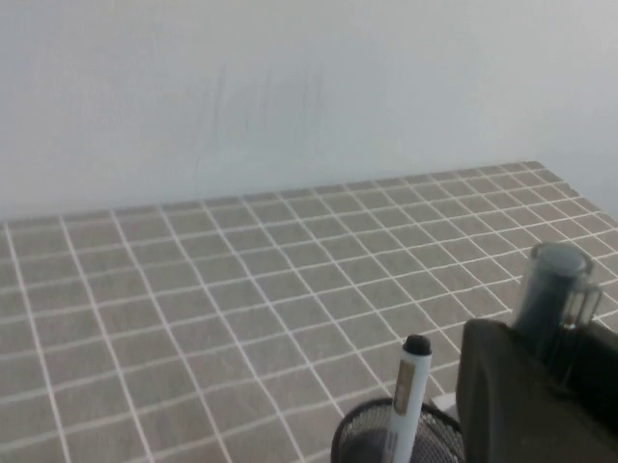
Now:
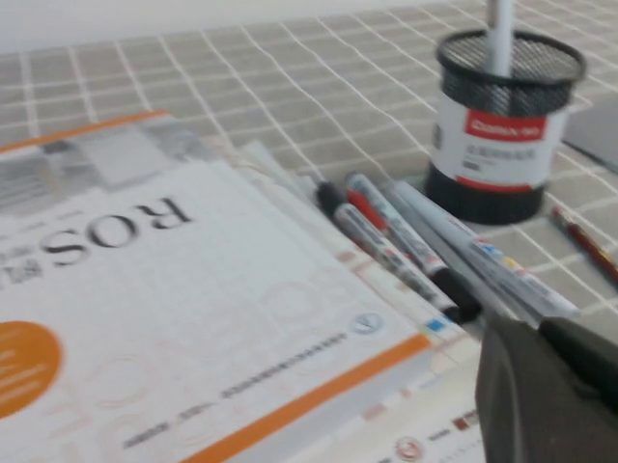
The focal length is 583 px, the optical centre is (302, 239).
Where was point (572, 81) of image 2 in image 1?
out of view
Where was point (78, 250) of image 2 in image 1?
out of view
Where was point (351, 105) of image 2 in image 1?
[228, 373]
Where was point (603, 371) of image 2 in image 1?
on the gripper
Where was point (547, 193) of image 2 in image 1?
out of view
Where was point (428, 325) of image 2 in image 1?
out of view
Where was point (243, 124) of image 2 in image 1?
[90, 414]
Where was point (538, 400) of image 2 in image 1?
on the gripper
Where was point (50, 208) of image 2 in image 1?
out of view
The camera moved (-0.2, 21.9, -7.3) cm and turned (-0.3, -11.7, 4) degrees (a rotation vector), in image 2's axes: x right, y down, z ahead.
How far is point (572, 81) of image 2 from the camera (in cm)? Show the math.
Match in image 1: out of view, so can't triangulate
Depth: about 32.8 cm
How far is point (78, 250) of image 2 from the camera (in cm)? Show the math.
Match in image 1: out of view, so can't triangulate
Depth: about 28.2 cm
